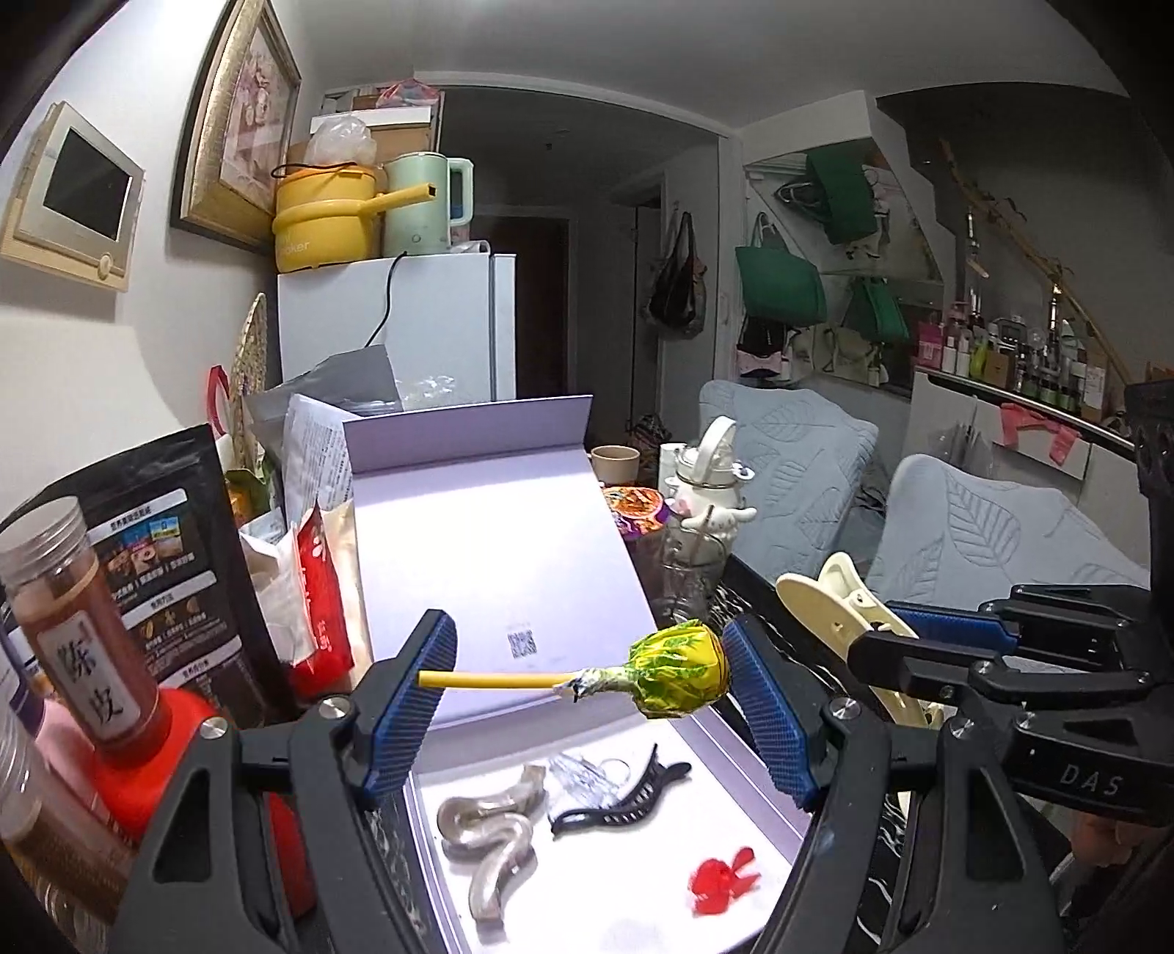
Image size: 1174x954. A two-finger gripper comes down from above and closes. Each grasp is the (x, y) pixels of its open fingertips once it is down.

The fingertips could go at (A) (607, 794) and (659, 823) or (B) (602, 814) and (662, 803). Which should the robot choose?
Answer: A

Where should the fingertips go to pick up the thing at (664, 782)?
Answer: [[611, 791], [655, 826]]

